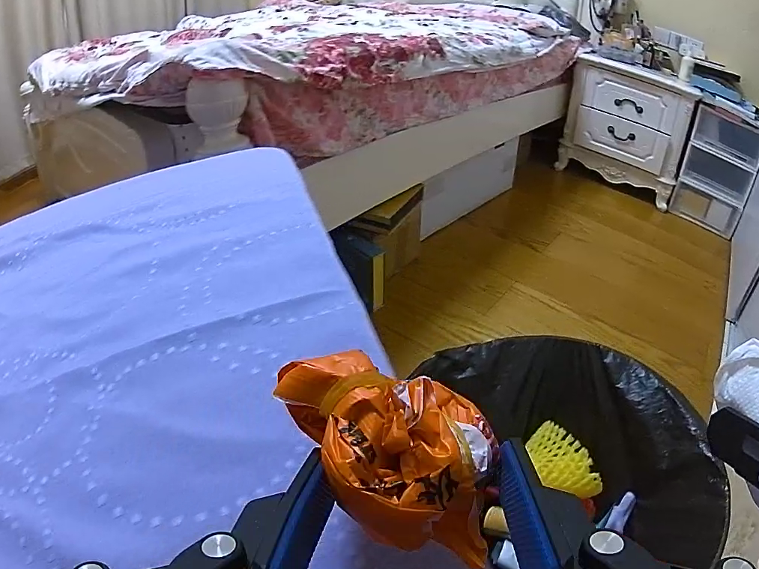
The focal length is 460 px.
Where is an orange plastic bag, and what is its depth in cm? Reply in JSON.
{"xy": [398, 463], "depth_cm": 10.3}
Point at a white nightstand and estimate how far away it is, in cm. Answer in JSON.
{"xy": [627, 115], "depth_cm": 155.8}
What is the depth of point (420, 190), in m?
1.164
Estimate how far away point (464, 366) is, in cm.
38.6
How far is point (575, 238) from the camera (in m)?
1.468
